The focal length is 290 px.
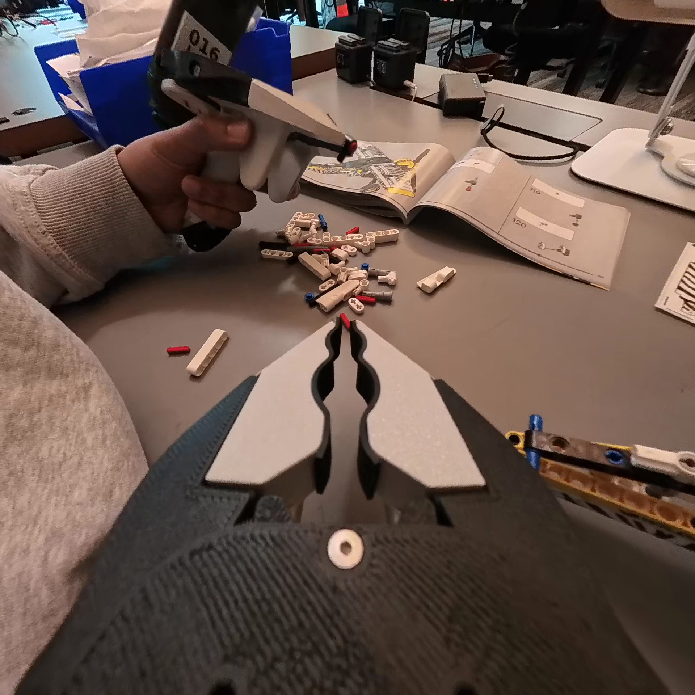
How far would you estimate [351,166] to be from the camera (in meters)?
0.341

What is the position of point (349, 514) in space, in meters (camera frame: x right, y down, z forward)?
(0.001, 0.087, 0.152)

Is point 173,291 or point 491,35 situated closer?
point 173,291

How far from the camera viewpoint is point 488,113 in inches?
17.67

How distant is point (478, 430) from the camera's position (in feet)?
0.251

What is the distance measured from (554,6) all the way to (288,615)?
2.016m

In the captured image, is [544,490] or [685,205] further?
[685,205]

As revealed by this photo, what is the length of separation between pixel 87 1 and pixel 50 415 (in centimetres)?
51.9

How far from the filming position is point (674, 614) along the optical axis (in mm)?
123

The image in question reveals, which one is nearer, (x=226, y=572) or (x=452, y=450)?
(x=226, y=572)

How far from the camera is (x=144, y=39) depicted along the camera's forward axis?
34.3 centimetres

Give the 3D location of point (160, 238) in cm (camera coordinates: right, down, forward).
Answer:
(-16.3, -9.5, 25.4)

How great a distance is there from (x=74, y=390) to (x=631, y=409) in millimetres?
315

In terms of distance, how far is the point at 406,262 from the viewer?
10.31 inches

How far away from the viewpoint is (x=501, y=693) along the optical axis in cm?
3.7

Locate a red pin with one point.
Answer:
(344, 320)

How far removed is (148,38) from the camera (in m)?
0.344

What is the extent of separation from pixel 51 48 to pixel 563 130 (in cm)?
71.1
